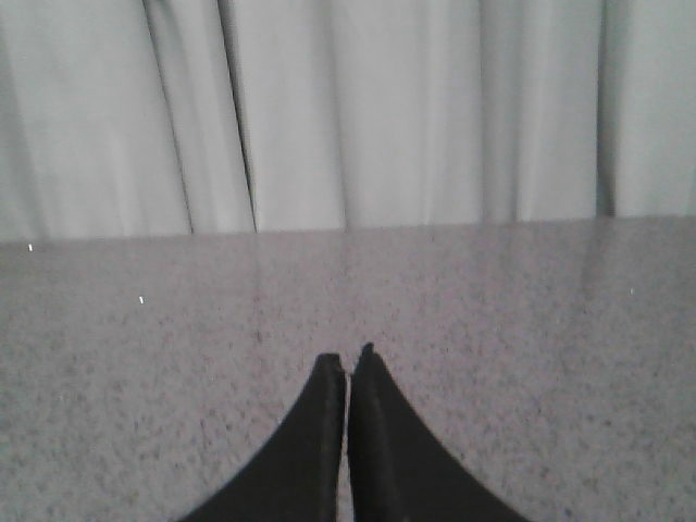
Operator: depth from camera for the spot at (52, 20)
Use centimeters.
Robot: 54.9 cm
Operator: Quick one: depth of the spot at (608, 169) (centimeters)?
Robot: 62.6 cm
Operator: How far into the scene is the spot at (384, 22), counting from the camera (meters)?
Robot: 0.566 m
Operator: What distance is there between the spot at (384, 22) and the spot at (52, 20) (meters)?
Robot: 0.338 m
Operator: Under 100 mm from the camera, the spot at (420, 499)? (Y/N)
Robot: Y
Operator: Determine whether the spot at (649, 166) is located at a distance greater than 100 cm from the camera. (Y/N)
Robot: N
